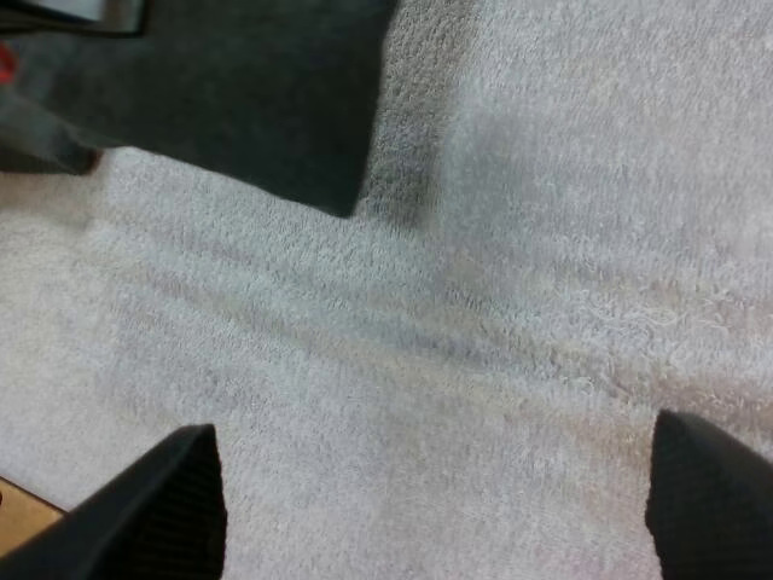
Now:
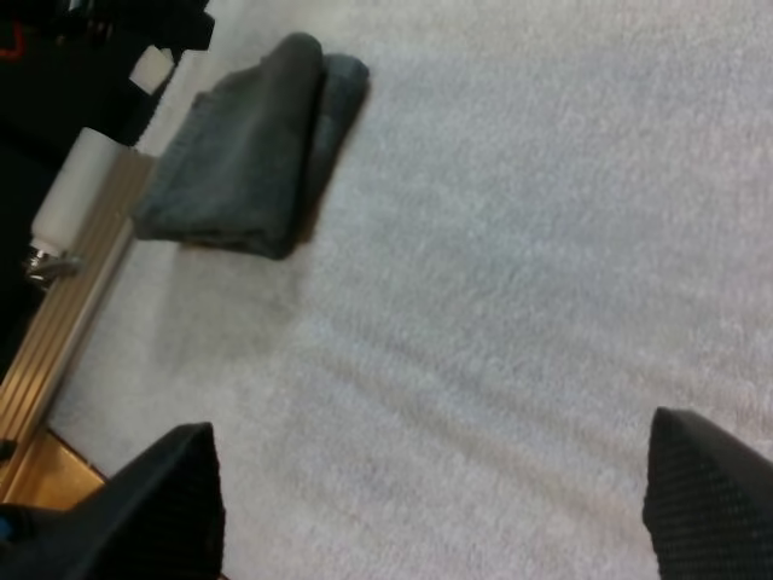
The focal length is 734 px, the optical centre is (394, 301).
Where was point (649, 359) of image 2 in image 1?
[471, 228]
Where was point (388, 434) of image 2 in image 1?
[225, 343]
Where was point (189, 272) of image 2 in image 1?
out of view
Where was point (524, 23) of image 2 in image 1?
out of view
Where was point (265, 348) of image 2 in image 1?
[83, 274]
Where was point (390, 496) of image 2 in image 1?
[234, 404]
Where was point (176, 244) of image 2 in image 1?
out of view
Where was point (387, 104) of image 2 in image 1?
out of view
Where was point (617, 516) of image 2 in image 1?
[454, 384]
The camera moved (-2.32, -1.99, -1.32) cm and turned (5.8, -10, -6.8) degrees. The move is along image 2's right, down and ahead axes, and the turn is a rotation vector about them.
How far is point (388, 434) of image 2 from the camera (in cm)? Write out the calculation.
Same point in image 1: (225, 343)
Lens distortion: small
Without the rotation = (225, 343) rotated by (-5.8, 10, 6.8) degrees = (347, 404)
Disparity in x = 347 − 388 = -41 px
Pixels from centre = 347 − 394 = -47 px
Depth = (focal length × move right − pixels from centre × move ahead) ÷ disparity = (734 × (-2.32) − (-47) × (-1.32)) ÷ (-41) = (-1702.88 − 62.04) ÷ (-41) = -1764.92 ÷ (-41) = 43.0 cm
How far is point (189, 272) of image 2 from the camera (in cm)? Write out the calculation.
Same point in image 1: out of view, so can't triangulate
Depth ≈ 61.1 cm
